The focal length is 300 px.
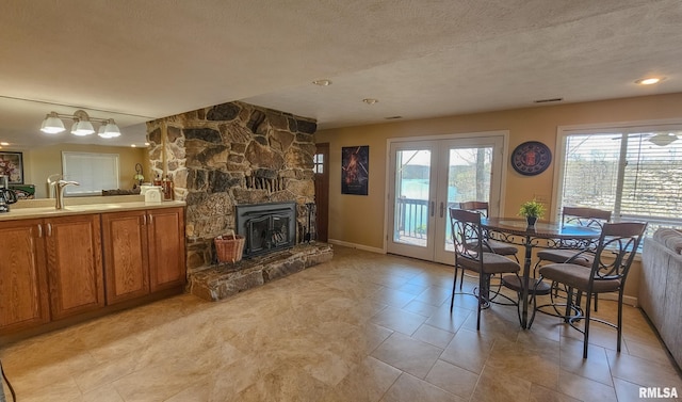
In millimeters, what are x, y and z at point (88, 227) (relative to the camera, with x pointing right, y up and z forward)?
(-2271, -240, 2672)

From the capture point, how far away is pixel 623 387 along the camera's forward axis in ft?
6.29

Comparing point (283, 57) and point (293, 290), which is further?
point (293, 290)

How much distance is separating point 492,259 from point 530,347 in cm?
75

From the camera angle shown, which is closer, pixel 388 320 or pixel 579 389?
pixel 579 389

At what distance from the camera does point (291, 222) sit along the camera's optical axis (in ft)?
14.5

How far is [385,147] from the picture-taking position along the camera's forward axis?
4.99 meters

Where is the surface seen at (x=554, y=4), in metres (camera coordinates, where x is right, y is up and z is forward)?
(0.79, 0.72, 1.10)

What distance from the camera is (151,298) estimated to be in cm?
317

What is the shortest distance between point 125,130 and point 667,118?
5909mm

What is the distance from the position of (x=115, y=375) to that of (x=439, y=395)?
6.98 feet

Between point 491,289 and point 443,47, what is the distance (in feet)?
10.2

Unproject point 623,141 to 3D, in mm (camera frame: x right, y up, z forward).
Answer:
(3123, 659, 3273)

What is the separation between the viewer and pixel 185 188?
3301 mm

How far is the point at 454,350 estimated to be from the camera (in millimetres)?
2307

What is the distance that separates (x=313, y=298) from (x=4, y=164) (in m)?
3.04

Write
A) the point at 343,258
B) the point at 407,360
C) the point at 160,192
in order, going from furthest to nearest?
1. the point at 343,258
2. the point at 160,192
3. the point at 407,360

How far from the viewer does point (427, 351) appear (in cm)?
229

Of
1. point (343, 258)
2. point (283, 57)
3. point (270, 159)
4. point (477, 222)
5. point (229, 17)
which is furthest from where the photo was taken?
point (343, 258)

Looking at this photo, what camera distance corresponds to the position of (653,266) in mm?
2766

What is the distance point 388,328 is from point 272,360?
40.6 inches

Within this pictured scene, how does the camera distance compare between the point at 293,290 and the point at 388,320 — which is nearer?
the point at 388,320

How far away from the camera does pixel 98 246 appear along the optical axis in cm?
273
